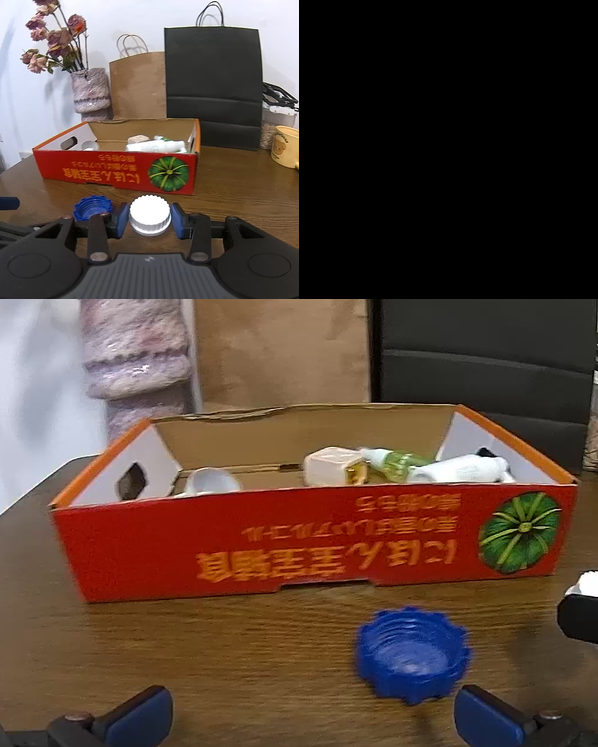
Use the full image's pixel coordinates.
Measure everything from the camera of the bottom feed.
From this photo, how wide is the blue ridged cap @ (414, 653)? Looks like 54 millimetres.
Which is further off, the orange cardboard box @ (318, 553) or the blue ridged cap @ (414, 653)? The orange cardboard box, by depth.
